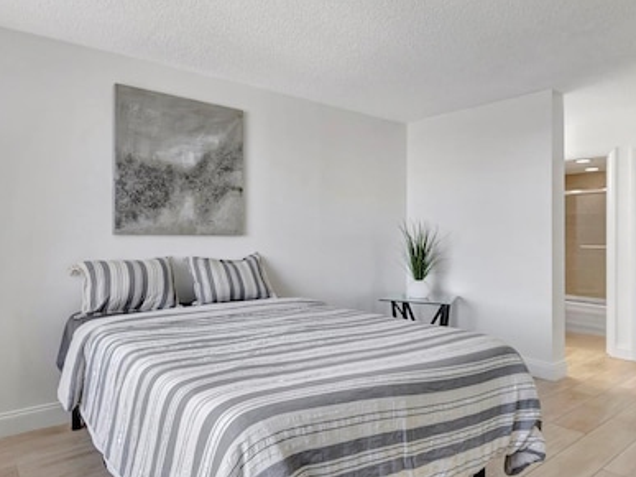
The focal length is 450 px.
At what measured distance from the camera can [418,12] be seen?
2.48m

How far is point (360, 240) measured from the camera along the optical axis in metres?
4.46

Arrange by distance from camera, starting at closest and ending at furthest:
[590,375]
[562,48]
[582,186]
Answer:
[562,48] < [590,375] < [582,186]

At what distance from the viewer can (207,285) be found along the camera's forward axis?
3006 millimetres

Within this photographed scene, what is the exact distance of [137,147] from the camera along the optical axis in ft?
9.78

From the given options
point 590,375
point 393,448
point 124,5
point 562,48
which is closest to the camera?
point 393,448

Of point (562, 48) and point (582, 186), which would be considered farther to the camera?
point (582, 186)

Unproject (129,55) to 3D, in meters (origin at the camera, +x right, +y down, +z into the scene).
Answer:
(-1.29, -1.24, 2.94)

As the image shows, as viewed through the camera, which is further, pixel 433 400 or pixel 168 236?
pixel 168 236

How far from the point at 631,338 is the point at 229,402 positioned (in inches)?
184

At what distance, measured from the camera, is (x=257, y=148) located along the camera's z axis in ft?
12.0

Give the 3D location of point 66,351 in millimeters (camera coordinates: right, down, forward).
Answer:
(-1438, 641, 2449)

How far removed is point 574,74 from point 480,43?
102cm

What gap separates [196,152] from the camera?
328cm

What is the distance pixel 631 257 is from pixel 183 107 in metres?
4.38

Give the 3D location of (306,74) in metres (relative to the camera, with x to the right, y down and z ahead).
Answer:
(-0.10, -1.23, 3.39)

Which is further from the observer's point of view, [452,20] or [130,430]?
[452,20]

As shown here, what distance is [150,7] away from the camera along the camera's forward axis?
2.34m

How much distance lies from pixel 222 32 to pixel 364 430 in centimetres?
234

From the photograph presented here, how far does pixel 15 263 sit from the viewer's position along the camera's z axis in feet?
8.30

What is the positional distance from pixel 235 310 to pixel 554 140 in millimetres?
2930

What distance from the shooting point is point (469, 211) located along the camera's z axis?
4381mm

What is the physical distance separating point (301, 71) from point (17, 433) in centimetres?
300
